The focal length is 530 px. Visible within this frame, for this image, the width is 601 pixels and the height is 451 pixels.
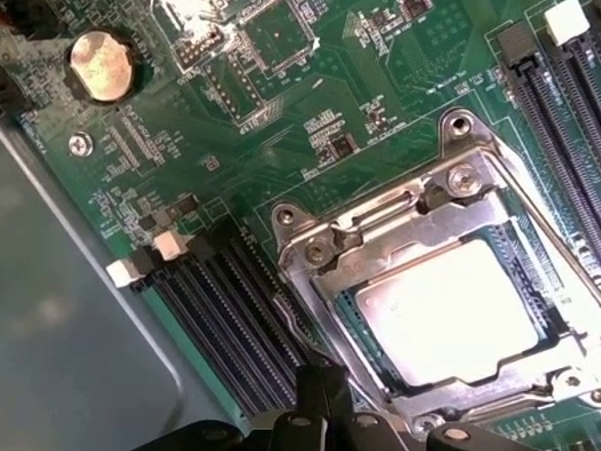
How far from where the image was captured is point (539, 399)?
163 millimetres

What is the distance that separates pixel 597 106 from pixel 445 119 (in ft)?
0.117

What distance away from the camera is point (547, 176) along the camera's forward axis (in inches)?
5.57

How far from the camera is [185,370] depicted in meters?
0.189

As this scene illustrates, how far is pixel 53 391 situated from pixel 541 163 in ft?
0.480

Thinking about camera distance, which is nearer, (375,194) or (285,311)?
(375,194)

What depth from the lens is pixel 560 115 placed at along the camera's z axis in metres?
0.135

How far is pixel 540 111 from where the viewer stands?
5.23 inches

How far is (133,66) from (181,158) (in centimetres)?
3.0

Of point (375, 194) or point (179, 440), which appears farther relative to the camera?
point (375, 194)

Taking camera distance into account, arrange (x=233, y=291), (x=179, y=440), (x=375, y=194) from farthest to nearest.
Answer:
1. (x=233, y=291)
2. (x=375, y=194)
3. (x=179, y=440)

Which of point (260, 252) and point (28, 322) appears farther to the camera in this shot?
point (260, 252)

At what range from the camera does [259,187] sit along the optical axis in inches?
6.32

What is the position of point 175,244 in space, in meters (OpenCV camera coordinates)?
(-0.036, 0.006, 0.151)

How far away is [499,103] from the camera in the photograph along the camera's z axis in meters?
0.138

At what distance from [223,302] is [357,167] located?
6.5 centimetres

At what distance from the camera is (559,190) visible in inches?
5.58

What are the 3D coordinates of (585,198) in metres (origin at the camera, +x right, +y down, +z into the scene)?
(0.075, -0.007, 0.140)

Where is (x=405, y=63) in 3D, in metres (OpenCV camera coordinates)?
(0.028, -0.043, 0.139)

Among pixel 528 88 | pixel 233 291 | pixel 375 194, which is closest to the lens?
pixel 528 88

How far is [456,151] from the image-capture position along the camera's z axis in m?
0.144

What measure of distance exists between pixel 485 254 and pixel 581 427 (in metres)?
0.072

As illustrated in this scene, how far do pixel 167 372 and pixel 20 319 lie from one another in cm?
5.8
